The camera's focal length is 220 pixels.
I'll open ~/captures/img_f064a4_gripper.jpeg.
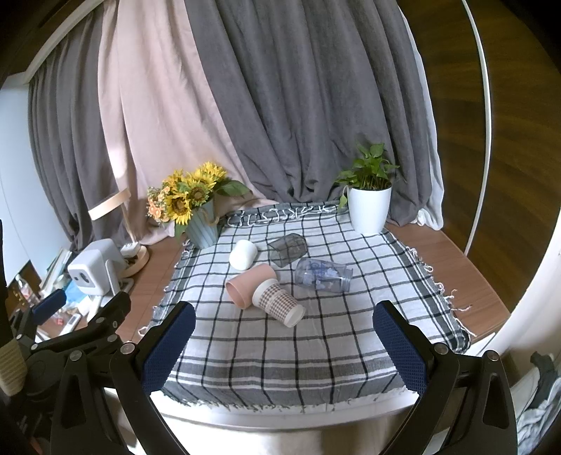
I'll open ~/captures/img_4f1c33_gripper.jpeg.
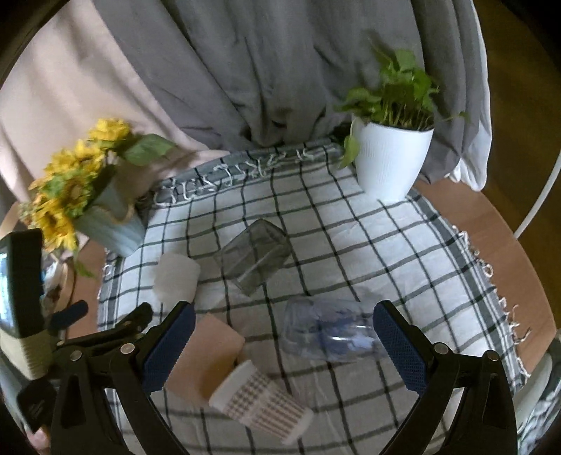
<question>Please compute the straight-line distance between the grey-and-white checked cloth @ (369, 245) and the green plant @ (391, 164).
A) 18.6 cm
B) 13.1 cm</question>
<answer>B</answer>
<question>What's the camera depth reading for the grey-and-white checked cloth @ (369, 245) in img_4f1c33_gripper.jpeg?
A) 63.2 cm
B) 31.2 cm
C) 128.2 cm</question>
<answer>B</answer>
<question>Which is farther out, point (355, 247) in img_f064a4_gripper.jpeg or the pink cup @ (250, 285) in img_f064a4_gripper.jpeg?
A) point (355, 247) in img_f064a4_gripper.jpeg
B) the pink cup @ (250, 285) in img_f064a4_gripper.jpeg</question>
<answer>A</answer>
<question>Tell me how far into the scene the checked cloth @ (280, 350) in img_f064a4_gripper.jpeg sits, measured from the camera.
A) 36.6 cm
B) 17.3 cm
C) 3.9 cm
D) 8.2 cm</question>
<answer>A</answer>
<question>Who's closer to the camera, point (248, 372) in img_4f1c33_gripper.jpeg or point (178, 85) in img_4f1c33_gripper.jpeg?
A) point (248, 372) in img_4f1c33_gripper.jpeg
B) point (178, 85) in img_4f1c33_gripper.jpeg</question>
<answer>A</answer>
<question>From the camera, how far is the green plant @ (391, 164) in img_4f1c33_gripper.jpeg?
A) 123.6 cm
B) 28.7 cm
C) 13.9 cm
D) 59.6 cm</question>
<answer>B</answer>
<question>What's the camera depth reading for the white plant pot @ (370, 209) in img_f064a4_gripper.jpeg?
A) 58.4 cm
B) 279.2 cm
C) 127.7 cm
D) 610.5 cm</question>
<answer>A</answer>
